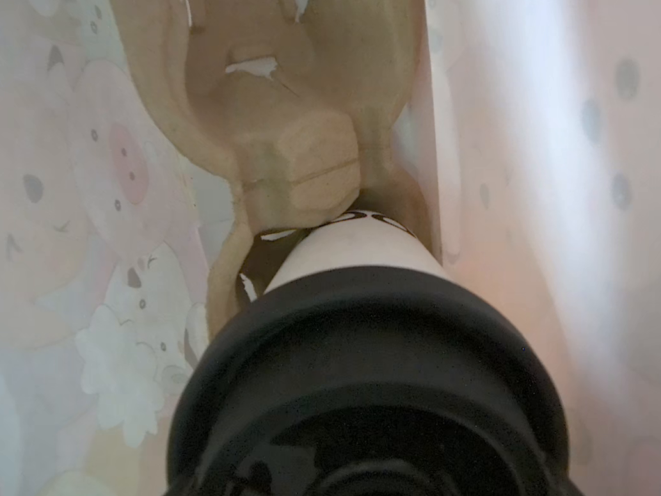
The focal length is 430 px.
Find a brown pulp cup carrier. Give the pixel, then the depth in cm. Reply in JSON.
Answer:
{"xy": [279, 29], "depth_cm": 16.4}

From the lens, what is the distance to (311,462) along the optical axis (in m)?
0.07

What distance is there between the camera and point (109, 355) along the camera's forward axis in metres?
0.14

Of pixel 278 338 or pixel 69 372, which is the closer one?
pixel 278 338

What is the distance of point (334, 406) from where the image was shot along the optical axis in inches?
2.83

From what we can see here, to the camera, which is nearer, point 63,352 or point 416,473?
point 416,473

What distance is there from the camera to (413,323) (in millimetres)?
80

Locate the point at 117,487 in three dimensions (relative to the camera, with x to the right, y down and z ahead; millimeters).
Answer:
(-62, 66, 138)

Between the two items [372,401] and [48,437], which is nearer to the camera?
[372,401]

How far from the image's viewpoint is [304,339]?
82 millimetres

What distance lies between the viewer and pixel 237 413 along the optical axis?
0.256ft

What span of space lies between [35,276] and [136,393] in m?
0.06

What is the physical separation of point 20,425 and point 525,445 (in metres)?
0.11

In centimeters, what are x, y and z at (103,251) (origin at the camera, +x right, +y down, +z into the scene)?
(-7.2, 0.0, 14.7)

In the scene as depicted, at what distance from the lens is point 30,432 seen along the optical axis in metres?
0.11

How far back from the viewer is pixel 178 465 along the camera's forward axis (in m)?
0.09

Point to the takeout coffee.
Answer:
(363, 267)

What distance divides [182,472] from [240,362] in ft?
0.08

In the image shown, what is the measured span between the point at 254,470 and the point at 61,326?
7.9 centimetres
